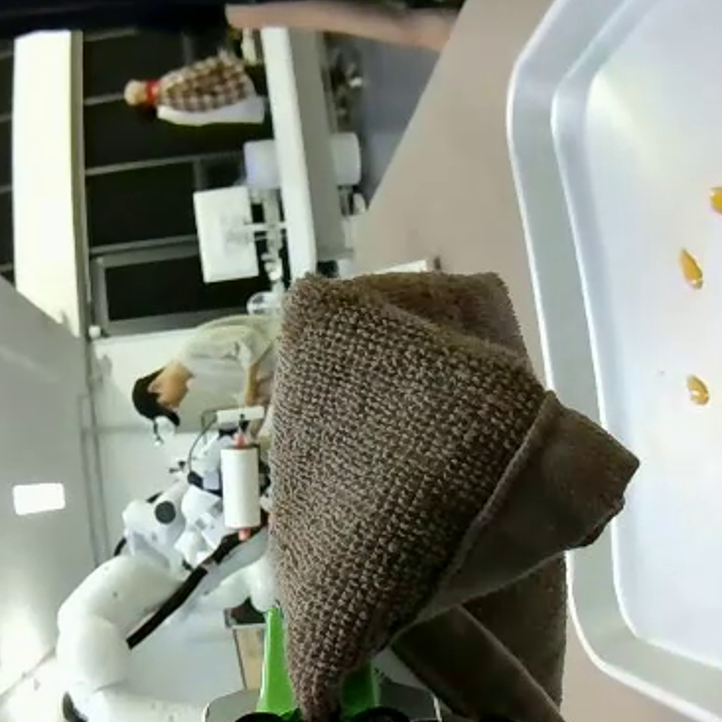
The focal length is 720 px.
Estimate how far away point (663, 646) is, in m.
0.337
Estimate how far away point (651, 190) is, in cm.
31.0
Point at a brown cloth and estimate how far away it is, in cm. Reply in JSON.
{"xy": [438, 482], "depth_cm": 10.5}
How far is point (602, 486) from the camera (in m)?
0.110
